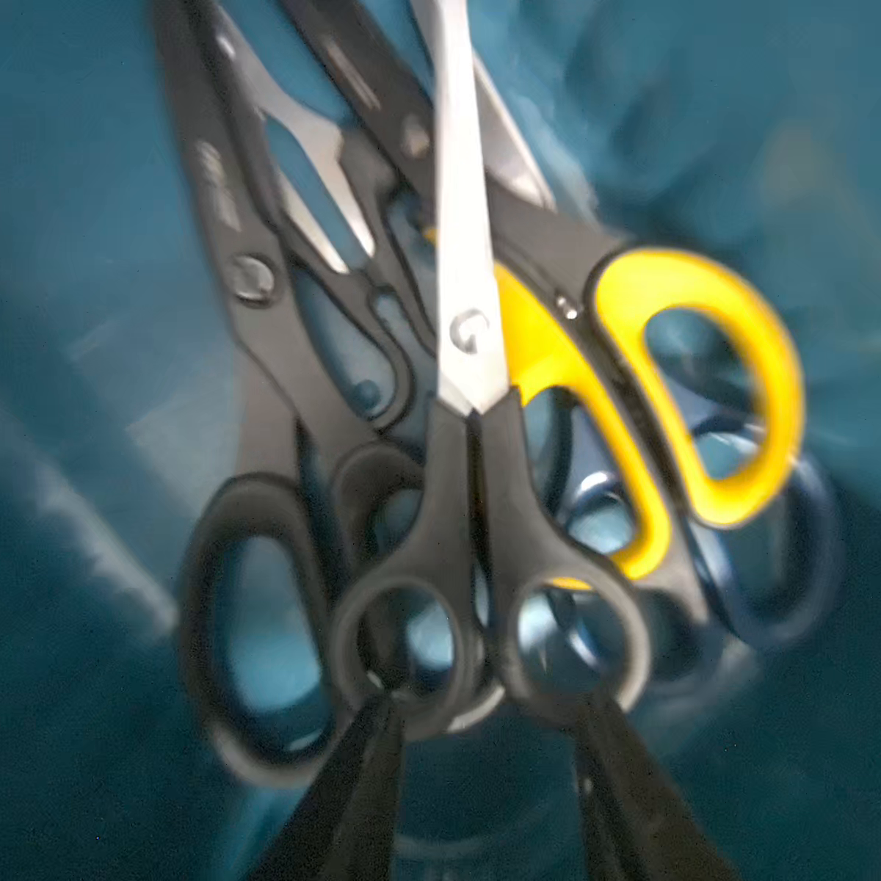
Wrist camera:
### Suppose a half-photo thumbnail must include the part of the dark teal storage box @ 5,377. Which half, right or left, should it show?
left

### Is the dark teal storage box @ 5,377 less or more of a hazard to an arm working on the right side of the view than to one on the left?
less

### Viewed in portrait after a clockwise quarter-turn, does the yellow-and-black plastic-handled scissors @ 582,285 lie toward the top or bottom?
bottom

